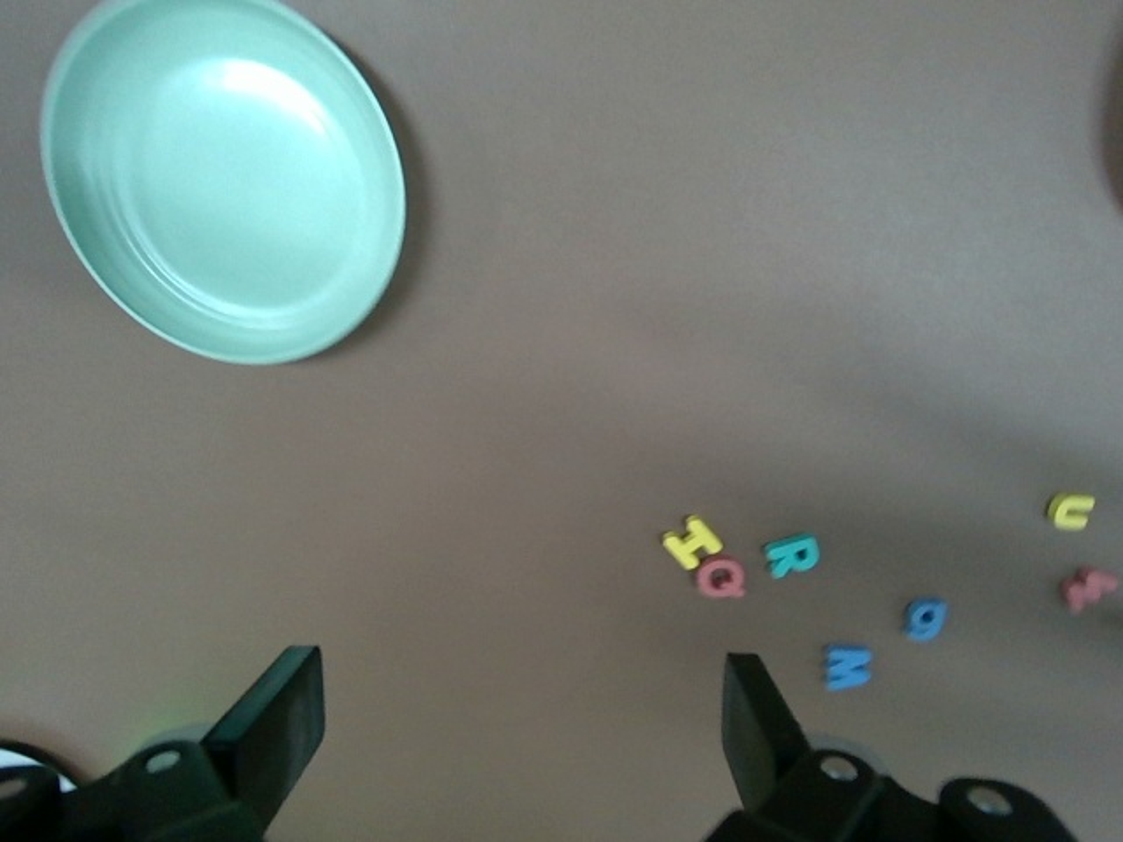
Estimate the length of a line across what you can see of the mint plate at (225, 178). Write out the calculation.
Actual size ~ 19.8 cm
Edges: (46, 182), (404, 182)
Apparent size = 404 - 46 = 358 px
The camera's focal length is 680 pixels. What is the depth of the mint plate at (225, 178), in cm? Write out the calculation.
Distance from the camera = focal length * actual size / apparent size = 680 * 19.8 / 358 = 37.6 cm
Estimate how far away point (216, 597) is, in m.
0.51
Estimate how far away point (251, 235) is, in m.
0.41
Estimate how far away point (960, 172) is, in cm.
39.6
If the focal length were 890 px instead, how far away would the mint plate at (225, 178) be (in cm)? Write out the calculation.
Distance from the camera = focal length * actual size / apparent size = 890 * 19.8 / 358 = 49.2 cm
